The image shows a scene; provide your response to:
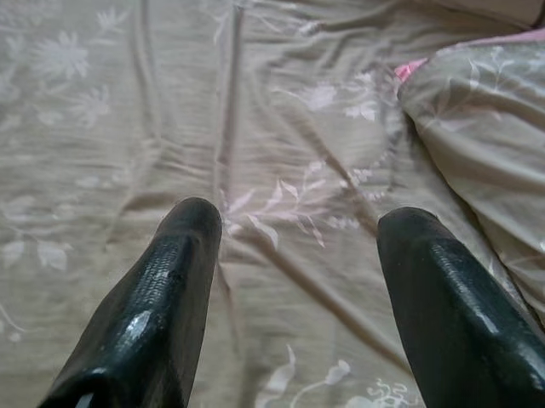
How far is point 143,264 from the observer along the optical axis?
2.57 inches

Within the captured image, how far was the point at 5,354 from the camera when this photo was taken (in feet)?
1.082

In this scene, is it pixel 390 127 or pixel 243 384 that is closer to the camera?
pixel 243 384

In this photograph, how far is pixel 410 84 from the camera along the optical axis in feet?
1.604

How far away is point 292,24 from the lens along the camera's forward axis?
583mm

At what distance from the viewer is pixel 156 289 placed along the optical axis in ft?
0.195

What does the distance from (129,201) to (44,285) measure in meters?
0.123

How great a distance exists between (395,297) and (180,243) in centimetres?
6.0

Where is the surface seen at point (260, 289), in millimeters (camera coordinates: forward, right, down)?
(377, -16, 94)

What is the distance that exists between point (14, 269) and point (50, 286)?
1.73 inches

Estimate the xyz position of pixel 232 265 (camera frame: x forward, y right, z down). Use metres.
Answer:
(0.383, -0.048, 0.069)

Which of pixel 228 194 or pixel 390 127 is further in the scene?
pixel 390 127

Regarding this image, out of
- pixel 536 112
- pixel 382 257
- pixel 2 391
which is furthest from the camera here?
pixel 536 112

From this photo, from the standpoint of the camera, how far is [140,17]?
544 mm

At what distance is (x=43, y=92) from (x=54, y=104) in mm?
29

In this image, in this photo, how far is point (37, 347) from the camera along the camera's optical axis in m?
0.336

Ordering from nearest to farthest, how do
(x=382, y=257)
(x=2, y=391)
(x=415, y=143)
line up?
(x=382, y=257)
(x=2, y=391)
(x=415, y=143)

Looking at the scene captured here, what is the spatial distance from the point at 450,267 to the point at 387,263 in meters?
0.032

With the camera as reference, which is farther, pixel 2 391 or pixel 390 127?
pixel 390 127

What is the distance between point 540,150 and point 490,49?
161mm

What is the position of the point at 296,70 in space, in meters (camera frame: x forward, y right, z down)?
(0.541, 0.035, -0.213)

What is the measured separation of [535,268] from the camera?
1.204 feet

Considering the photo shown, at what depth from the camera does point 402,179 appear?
46.9cm
